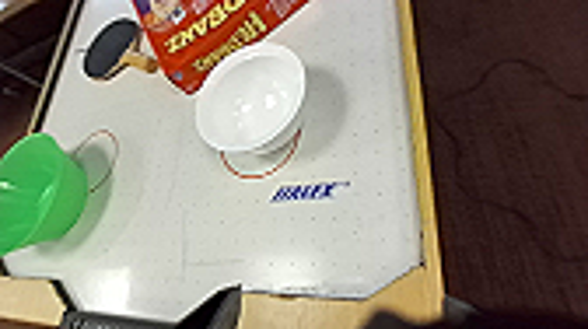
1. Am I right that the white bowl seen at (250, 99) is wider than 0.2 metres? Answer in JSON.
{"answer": false}
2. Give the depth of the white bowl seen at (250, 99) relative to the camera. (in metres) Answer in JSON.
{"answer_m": 0.427}
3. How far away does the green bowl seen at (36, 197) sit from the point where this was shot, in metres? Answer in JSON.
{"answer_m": 0.590}
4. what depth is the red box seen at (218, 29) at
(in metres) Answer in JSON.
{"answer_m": 0.465}
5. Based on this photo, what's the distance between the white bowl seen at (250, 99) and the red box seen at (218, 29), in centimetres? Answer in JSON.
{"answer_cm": 12.8}
